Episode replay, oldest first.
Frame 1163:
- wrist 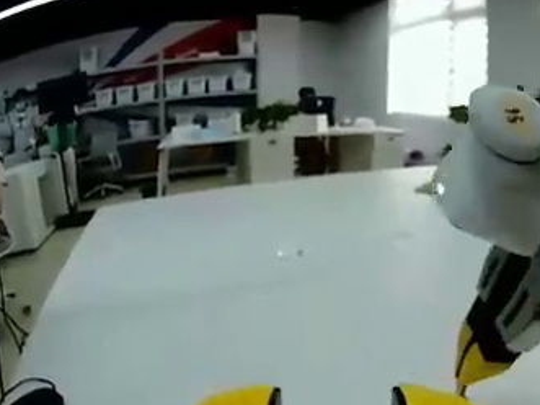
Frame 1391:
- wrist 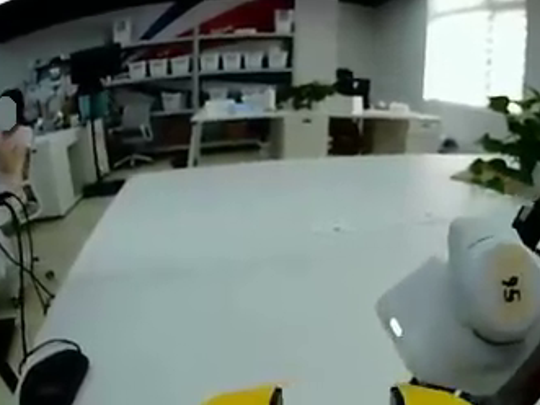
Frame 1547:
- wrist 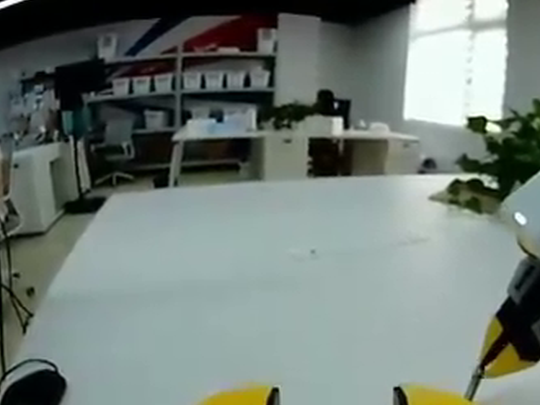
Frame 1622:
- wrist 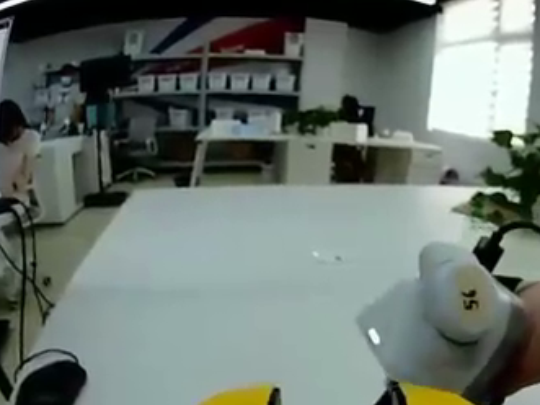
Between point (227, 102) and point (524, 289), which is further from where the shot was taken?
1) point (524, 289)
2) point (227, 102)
2
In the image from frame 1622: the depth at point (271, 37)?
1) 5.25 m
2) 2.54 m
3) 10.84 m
1
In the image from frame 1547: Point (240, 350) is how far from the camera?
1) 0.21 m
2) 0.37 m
2
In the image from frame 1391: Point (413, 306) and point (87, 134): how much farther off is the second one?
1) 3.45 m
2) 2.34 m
1
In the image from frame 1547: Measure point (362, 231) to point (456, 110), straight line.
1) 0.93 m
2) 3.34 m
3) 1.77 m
2
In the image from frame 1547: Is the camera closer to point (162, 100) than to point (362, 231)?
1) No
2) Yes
1
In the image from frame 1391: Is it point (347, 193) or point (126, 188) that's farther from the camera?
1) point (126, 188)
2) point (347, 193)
1
